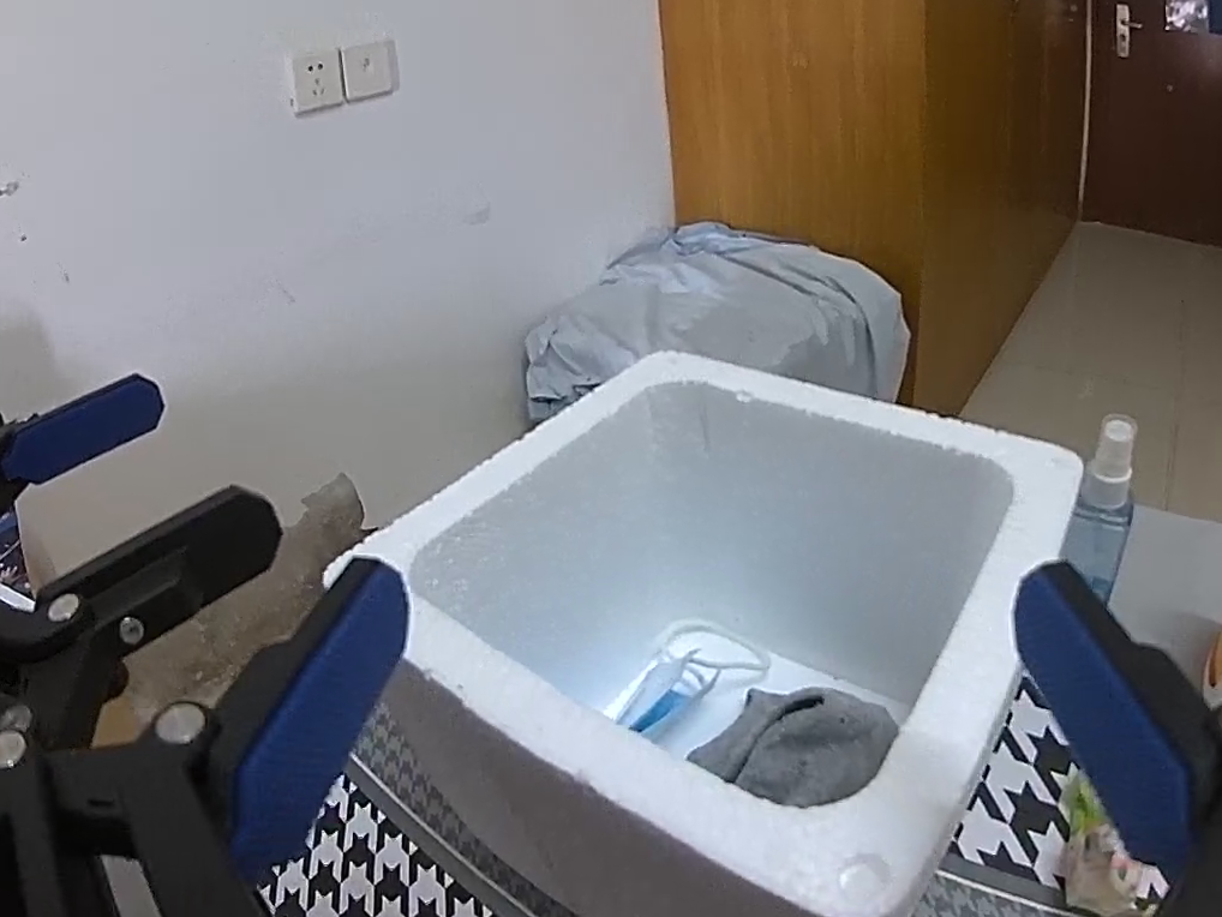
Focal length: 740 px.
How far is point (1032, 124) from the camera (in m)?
2.10
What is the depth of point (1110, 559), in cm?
30.7
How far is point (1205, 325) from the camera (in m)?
2.26
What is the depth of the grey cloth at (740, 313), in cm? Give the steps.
True size ≈ 68.4 cm
Edge pixels: (537, 326), (900, 304)
Size in pixels = sqrt((900 - 537)^2 + (326 - 304)^2) = 364 px
Distance from the camera = focal length * true size / size in pixels = 740 * 68.4 / 364 = 139.1 cm
